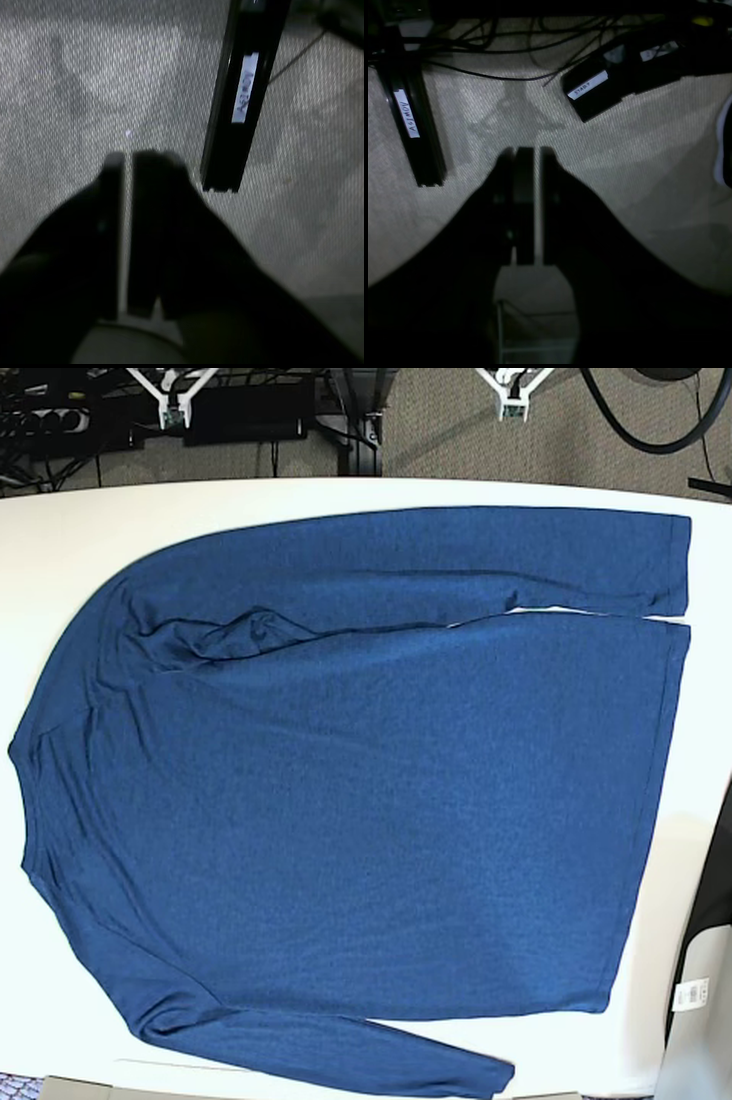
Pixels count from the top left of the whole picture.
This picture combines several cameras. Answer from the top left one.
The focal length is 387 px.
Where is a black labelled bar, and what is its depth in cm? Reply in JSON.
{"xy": [247, 89], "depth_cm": 59.2}
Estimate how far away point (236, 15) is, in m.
0.528
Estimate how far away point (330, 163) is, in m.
0.695
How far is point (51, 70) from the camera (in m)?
0.613
